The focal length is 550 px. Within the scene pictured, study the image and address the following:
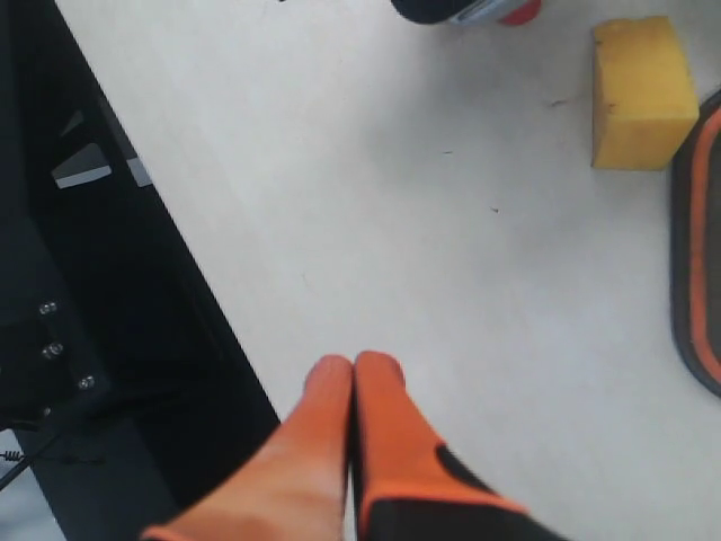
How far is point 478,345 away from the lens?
0.29m

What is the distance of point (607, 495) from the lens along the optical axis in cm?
28.2

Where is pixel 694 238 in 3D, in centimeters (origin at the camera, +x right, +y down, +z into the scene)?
(15.6, -0.4, 26.1)

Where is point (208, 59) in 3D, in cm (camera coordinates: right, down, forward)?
(-8.5, -10.6, 31.4)

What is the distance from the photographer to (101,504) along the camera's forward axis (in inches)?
16.63

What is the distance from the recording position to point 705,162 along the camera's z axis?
258mm

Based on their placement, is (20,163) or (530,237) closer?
(530,237)

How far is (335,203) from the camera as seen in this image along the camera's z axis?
0.997ft

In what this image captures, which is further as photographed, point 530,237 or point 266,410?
point 266,410

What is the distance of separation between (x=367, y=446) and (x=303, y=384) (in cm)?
23.7

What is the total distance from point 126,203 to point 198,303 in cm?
10.9

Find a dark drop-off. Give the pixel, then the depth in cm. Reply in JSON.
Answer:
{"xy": [100, 282], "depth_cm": 43.5}

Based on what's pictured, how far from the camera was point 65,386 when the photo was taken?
304 mm

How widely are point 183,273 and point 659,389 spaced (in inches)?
14.05

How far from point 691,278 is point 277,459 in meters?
0.25

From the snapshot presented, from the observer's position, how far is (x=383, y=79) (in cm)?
29.4

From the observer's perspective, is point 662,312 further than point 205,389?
No

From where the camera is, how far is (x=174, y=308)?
456 mm
